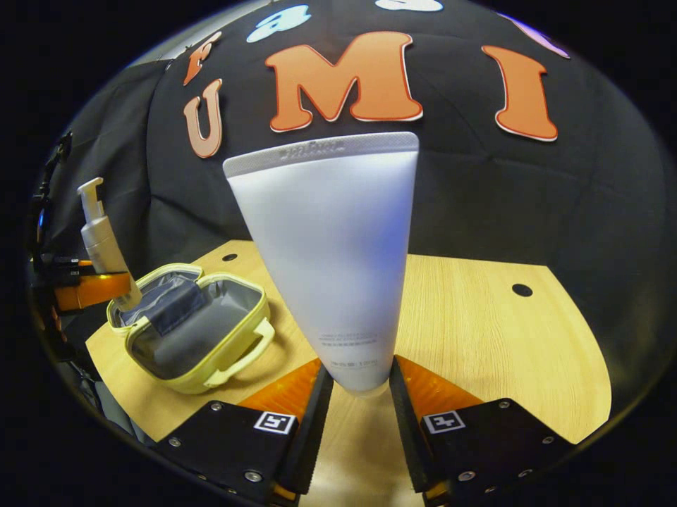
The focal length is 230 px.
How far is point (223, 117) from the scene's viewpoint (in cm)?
47.5

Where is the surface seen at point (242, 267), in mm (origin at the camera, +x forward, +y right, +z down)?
(624, -284, 46)

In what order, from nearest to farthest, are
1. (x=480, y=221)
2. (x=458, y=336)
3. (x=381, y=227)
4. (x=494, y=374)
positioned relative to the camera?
(x=381, y=227), (x=494, y=374), (x=458, y=336), (x=480, y=221)

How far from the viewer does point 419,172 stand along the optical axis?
1.444 feet

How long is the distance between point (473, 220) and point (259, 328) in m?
0.516

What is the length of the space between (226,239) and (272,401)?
853 millimetres

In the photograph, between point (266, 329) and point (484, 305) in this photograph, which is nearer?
point (266, 329)

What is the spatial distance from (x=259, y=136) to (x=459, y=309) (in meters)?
0.657

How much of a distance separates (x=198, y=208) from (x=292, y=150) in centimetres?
90.7

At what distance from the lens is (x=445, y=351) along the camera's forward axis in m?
0.291

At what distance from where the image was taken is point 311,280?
0.235 feet

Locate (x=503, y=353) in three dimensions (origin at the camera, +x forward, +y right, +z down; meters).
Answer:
(0.254, 0.258, 0.181)

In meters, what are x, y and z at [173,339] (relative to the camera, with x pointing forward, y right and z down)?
(0.334, -0.340, 0.190)

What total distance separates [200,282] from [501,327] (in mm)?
616

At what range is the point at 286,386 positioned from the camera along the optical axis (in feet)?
0.336

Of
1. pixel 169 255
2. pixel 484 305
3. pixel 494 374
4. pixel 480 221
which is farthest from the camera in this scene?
pixel 169 255

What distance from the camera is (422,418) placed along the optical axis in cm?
6.1

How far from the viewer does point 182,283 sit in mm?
496

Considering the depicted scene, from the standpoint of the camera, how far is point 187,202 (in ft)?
2.477

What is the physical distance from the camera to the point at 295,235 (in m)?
0.063

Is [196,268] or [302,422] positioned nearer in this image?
[302,422]

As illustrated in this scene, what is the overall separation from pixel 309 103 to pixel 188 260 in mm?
868

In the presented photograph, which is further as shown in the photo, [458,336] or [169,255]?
[169,255]
